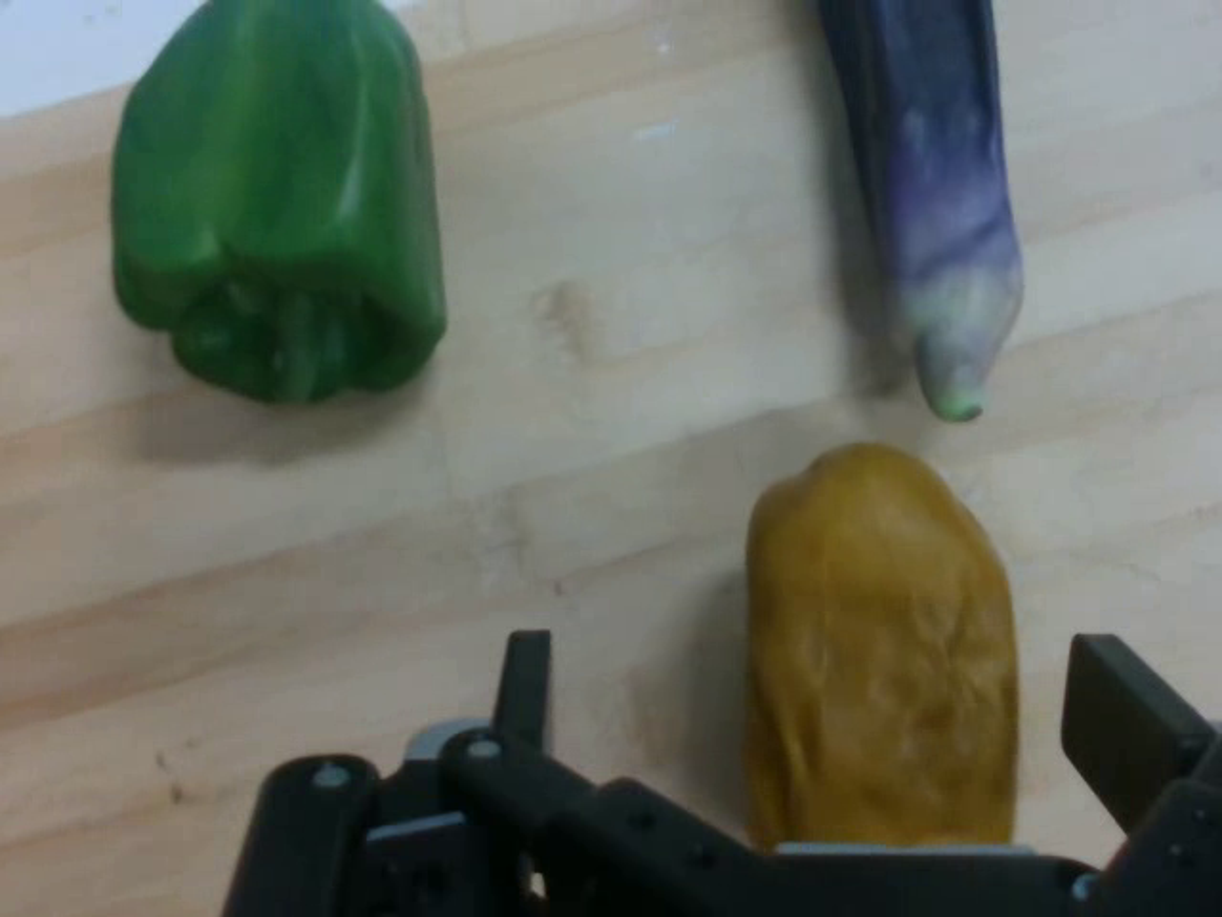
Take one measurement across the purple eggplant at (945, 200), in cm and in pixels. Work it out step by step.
Physical size ≈ 3.0 cm
Opposite edges: (870, 215), (1006, 188)
Apparent size = sqrt((1006 - 870)^2 + (215 - 188)^2) = 139 px
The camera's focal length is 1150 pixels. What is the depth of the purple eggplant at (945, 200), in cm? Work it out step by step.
Depth = focal length * physical size / apparent size = 1150 * 3.0 / 139 = 24.8 cm
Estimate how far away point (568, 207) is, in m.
0.293
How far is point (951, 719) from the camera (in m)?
0.202
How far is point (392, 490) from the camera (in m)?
0.275
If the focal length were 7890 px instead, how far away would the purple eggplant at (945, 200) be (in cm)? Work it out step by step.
Depth = focal length * physical size / apparent size = 7890 * 3.0 / 139 = 170.3 cm
